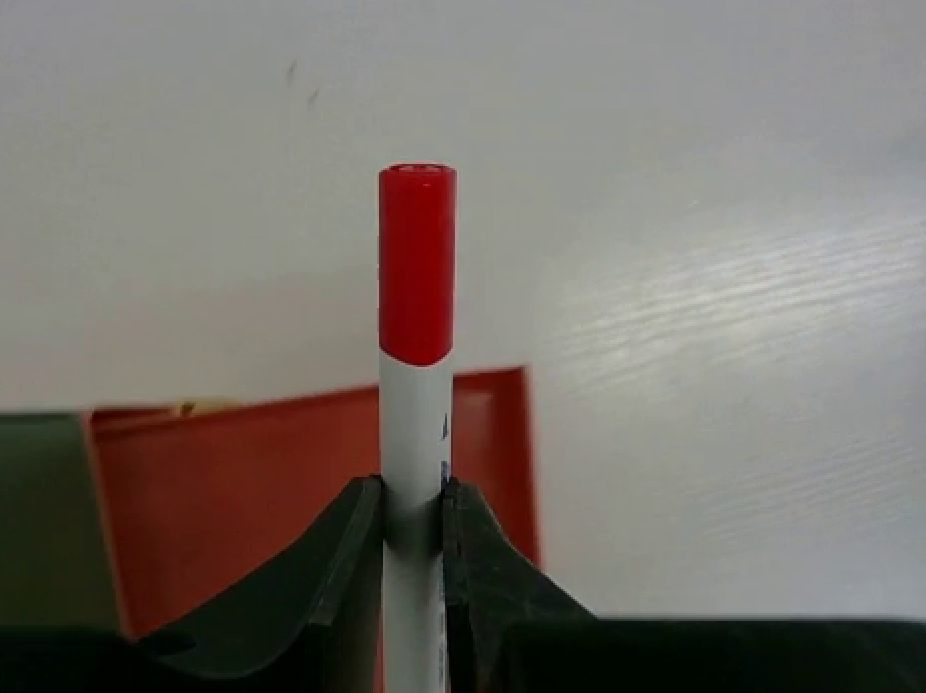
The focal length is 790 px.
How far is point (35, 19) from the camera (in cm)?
38.8
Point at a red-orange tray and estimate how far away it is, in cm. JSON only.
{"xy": [237, 517], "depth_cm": 31.3}
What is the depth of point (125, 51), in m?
0.385
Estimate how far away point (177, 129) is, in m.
0.385
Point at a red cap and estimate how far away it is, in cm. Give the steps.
Position in the image: (415, 317)
Opposite edges: (417, 165), (417, 365)
Size in pixels = 365 - 165 = 200 px
Physical size ≈ 3.2 cm
Distance = focal length * physical size / size in pixels = 790 * 3.2 / 200 = 12.6 cm
